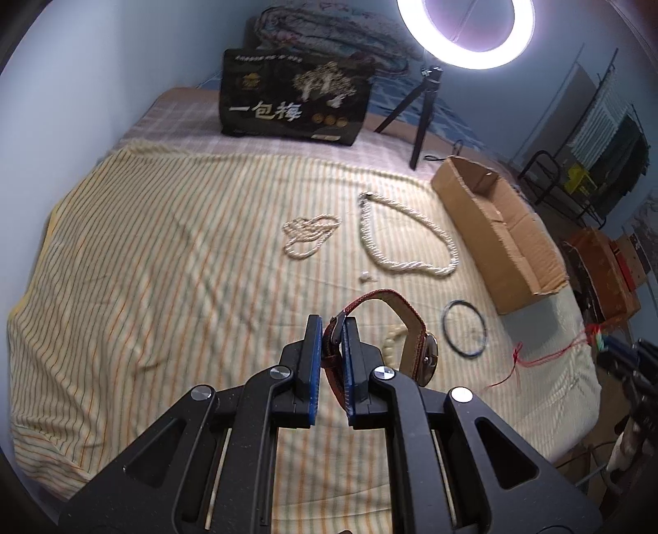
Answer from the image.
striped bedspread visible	Y
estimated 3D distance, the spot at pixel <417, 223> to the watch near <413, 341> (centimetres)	25
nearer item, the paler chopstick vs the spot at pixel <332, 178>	paler chopstick not found
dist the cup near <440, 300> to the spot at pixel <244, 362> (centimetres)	cup not found
